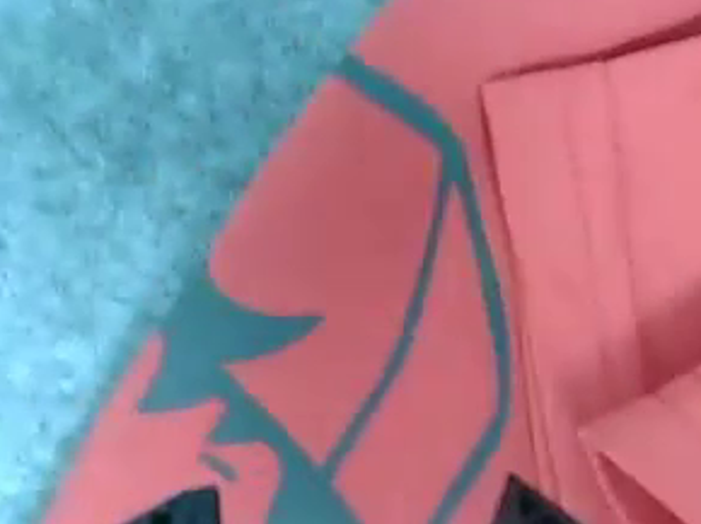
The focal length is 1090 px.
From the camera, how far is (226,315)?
0.17 meters

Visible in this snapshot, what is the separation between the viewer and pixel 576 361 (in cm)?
17.0

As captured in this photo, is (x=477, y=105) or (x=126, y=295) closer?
(x=477, y=105)

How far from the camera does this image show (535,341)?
0.17 metres

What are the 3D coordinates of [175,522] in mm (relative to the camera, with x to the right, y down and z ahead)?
(-19, 29, 119)

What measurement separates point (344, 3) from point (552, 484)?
85mm

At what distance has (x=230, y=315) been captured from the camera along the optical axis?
175 mm

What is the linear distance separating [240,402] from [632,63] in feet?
0.26

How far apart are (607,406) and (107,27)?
0.340 ft

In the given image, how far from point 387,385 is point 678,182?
5.3 cm

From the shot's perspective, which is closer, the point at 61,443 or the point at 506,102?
the point at 506,102

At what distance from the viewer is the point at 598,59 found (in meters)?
0.16

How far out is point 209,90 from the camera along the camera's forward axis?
18.6 centimetres

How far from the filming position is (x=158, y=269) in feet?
0.62

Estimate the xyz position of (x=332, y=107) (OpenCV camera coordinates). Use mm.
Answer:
(-3, -24, 169)

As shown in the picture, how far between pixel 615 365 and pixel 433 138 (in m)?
0.04

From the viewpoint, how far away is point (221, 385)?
17.8 centimetres

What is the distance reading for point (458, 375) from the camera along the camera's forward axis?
17.4cm

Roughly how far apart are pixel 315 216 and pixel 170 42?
0.04 meters

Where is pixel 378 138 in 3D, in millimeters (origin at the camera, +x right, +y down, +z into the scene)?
(4, -19, 169)
